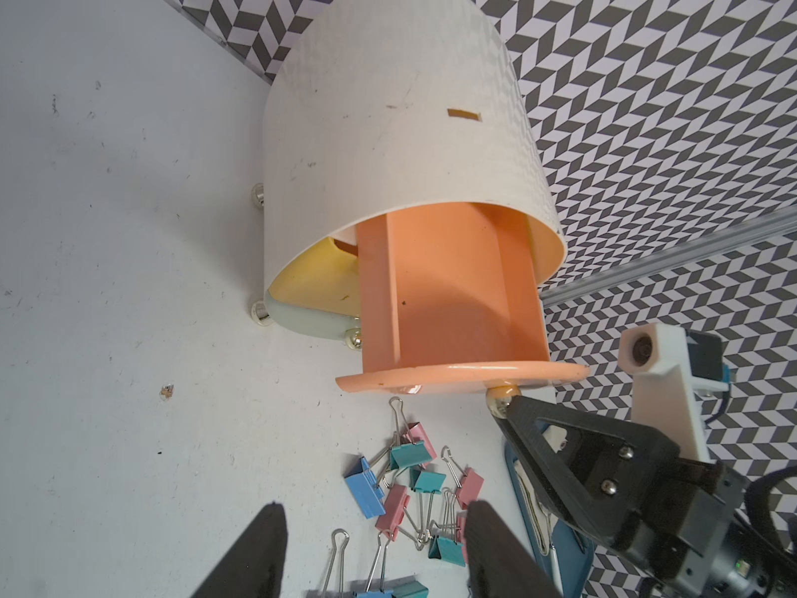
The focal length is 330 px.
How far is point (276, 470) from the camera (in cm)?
31.8
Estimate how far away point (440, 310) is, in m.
0.26
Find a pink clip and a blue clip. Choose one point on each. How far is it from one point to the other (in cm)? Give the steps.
Pink clip: pixel (396, 503), depth: about 38.8 cm
Blue clip: pixel (363, 484), depth: about 35.8 cm
Offset across the image: about 5.2 cm
Depth offset = 38.8 - 35.8 = 3.0 cm
Straight-line distance = sqrt(offset across the image^2 + depth offset^2) = sqrt(5.2^2 + 3.0^2) = 6.0 cm
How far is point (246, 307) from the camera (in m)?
0.34
